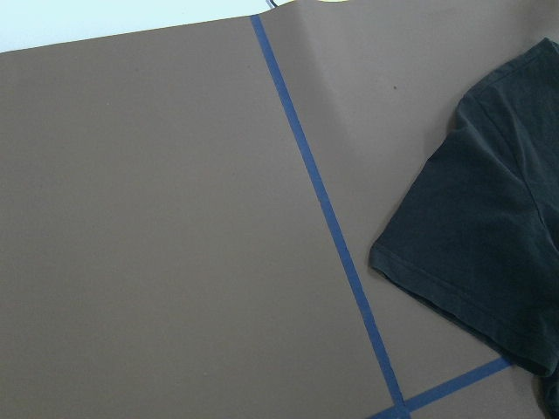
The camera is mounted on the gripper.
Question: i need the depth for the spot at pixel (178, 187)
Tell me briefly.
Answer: Looks like 35.8 centimeters.

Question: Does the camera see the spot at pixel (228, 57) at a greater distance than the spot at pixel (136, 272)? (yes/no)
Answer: Yes

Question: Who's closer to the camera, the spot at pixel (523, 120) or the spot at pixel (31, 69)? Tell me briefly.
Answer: The spot at pixel (31, 69) is closer.

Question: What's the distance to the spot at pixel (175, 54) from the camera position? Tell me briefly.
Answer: Close to 39.5 centimeters.

